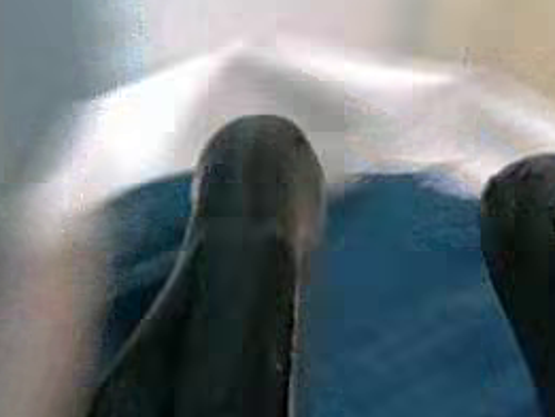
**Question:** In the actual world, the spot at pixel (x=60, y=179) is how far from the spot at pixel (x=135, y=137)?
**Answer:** 3.3 centimetres or so.

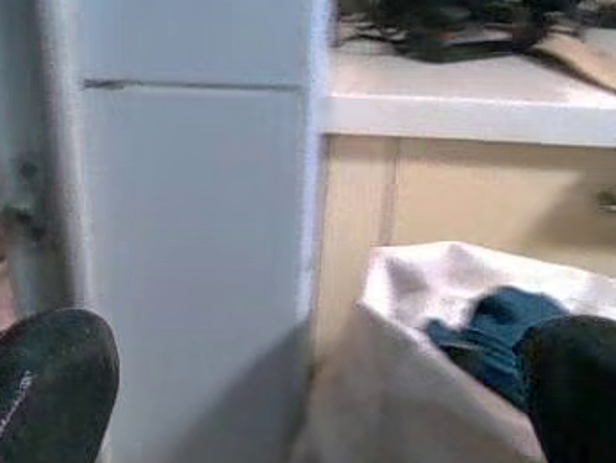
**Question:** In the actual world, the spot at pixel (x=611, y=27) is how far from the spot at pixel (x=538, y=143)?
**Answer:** 39.3 centimetres or so.

